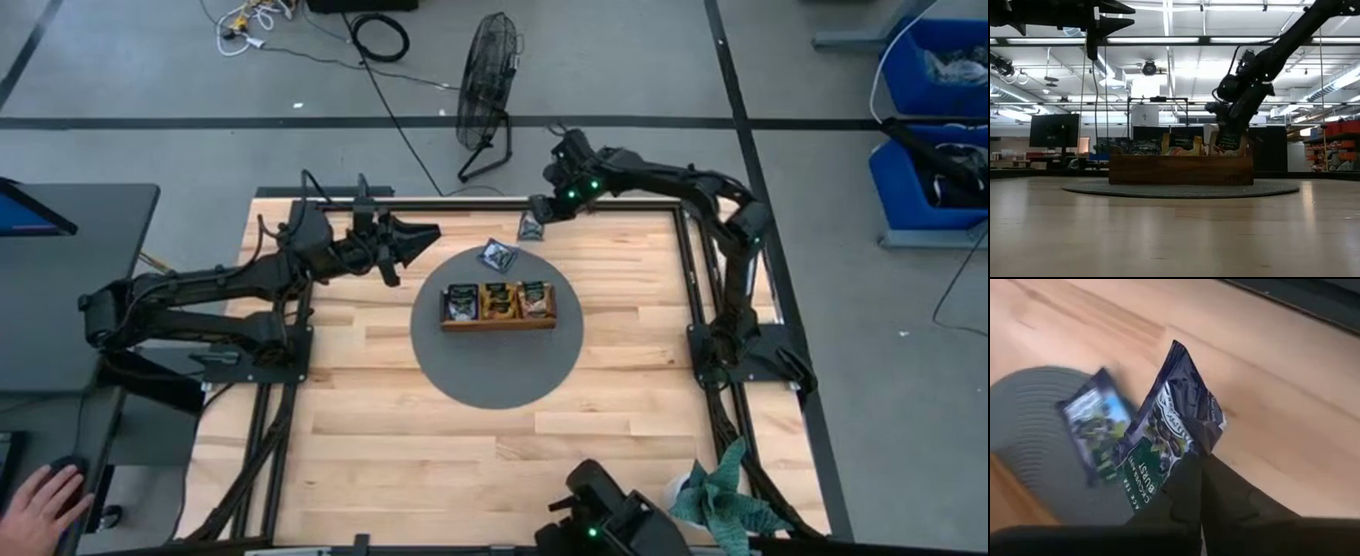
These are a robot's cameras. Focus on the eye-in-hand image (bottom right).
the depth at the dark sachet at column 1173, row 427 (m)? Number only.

0.122

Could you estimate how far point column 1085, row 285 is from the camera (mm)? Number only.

220

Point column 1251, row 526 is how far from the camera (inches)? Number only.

2.3

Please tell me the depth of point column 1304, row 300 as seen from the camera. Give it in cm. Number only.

13.9

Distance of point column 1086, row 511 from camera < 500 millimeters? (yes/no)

yes

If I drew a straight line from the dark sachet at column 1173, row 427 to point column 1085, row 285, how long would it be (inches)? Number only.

6.3

